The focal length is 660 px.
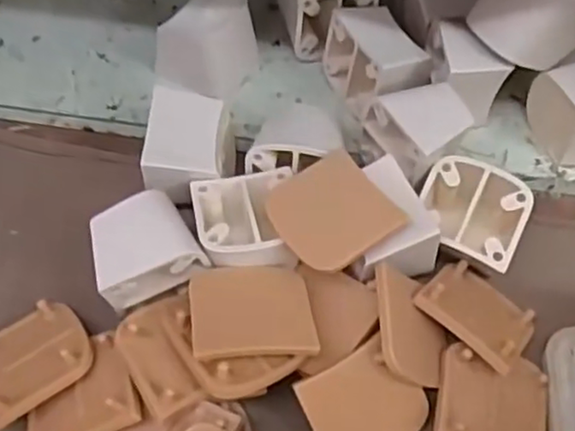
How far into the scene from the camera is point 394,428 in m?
0.299

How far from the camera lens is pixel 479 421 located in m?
0.299

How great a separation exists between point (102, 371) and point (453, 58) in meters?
0.233

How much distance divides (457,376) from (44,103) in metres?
0.272

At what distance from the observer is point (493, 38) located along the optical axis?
1.118 ft

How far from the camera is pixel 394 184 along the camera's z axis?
32.0 centimetres

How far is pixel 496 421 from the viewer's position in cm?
30.1

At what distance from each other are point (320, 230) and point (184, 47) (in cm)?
14.6

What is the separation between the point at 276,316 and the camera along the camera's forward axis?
29.5 centimetres

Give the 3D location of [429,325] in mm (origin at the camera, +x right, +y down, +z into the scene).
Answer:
(66, 52, 309)

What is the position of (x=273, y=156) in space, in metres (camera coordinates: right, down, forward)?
(-0.007, -0.030, 0.339)

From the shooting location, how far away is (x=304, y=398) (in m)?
0.284

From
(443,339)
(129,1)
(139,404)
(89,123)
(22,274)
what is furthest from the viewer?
(129,1)

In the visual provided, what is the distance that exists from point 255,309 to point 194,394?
0.044 meters

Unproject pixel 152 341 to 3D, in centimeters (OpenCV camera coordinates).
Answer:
(-5.8, 5.5, 29.0)

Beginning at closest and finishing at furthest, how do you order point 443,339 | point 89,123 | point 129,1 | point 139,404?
point 139,404, point 443,339, point 89,123, point 129,1

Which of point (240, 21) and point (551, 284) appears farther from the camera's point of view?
point (240, 21)

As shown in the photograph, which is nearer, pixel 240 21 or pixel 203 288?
pixel 203 288

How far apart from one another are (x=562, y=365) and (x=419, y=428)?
74mm

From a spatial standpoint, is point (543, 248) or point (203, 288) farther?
point (543, 248)

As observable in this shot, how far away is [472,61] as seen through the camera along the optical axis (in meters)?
0.344

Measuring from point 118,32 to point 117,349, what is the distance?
0.219 meters

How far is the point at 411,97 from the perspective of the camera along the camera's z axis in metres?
0.329
